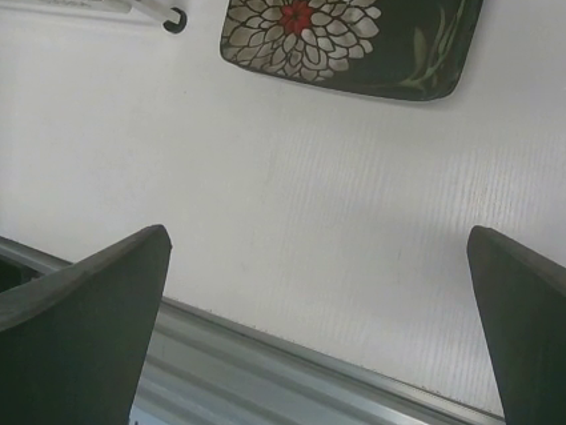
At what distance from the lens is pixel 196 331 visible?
46.8 cm

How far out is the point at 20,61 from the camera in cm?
58.9

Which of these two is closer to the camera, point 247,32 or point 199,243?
point 247,32

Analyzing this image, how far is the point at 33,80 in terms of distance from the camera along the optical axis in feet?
1.896

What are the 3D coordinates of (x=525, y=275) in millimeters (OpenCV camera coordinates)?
(51, 13, 106)

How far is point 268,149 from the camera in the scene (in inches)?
17.16

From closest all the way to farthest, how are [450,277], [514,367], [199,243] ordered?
[514,367]
[450,277]
[199,243]

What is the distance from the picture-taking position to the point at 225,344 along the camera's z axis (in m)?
0.453

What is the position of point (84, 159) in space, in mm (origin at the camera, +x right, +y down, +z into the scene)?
(-201, -55, 539)

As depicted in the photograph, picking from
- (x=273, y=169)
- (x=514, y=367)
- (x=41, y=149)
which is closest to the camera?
(x=514, y=367)

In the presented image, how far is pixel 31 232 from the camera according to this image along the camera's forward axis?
0.576 metres

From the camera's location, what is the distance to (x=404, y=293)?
38.1 centimetres

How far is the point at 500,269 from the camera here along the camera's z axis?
0.399 ft

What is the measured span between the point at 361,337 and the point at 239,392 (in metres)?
0.120

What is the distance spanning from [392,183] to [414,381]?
145mm

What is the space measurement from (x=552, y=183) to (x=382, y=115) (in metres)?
0.129

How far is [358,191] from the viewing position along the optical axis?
39.8cm

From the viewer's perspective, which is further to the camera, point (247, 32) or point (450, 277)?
point (247, 32)

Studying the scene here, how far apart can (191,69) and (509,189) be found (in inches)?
11.65

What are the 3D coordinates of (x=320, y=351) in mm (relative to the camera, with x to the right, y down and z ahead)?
(30, 108, 414)

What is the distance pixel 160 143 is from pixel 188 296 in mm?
144

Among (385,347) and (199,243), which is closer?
(385,347)

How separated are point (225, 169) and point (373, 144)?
0.447 feet
